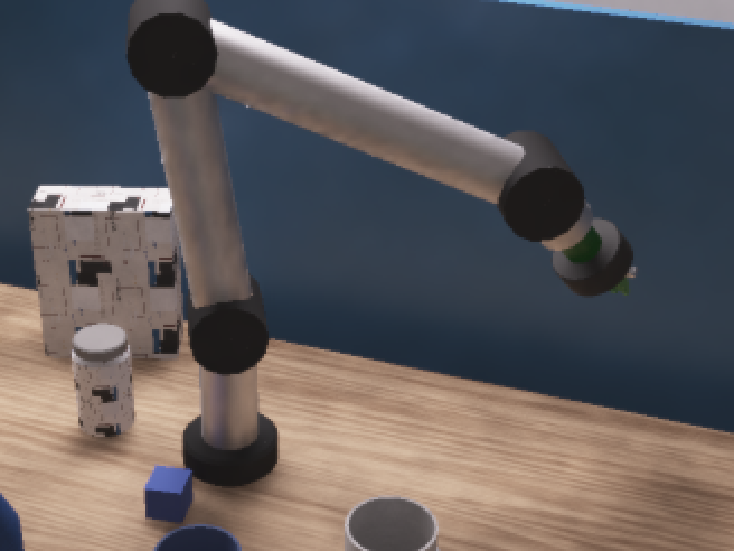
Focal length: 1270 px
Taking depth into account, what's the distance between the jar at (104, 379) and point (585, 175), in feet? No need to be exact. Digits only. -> 2
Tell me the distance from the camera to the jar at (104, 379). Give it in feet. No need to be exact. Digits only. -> 5
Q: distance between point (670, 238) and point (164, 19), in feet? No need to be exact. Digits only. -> 2
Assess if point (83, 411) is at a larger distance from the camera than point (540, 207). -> yes
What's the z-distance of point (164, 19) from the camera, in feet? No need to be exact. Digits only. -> 4
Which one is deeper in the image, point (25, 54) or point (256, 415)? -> point (25, 54)
